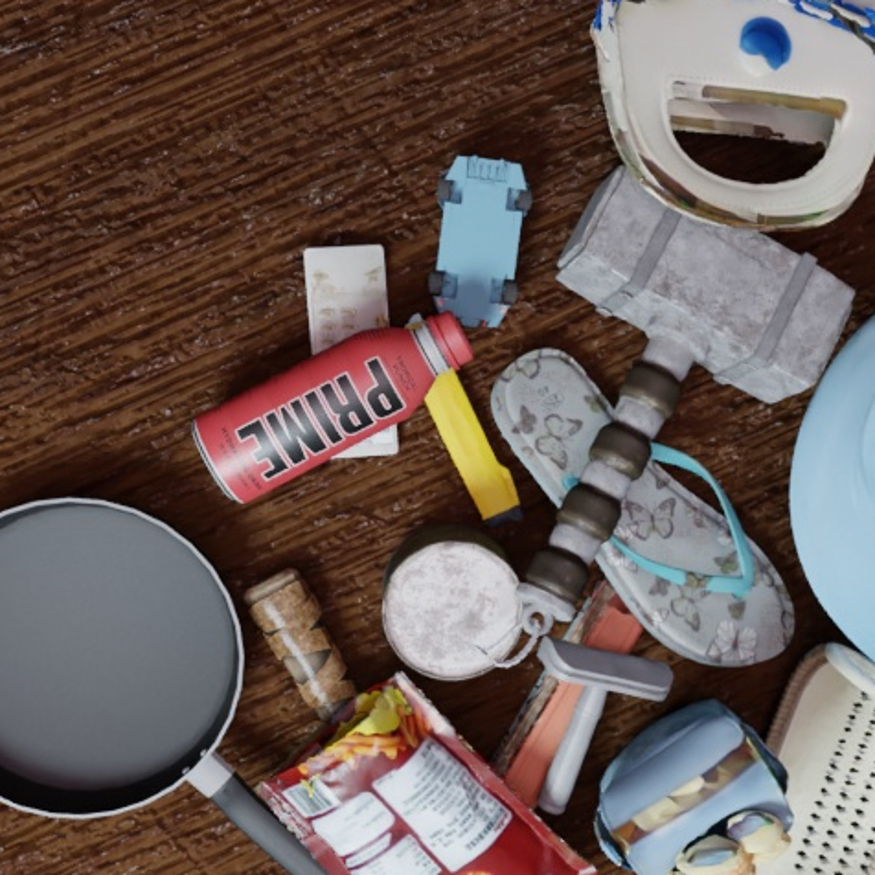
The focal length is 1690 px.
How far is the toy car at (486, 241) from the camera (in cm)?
108.9
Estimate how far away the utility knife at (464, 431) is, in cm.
111.0
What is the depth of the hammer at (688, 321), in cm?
105.9
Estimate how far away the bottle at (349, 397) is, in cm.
105.8
